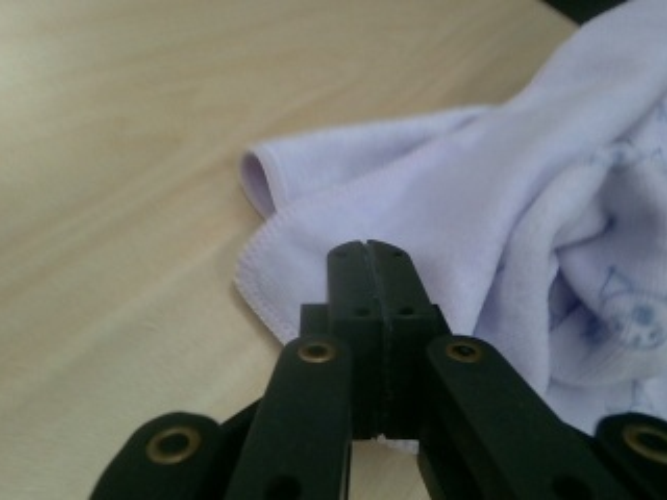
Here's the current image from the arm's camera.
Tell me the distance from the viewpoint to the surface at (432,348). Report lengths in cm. 7.3 centimetres
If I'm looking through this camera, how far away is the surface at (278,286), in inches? 5.8 inches
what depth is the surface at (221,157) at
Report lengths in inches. 7.5 inches
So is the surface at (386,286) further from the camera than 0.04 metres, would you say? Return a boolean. true
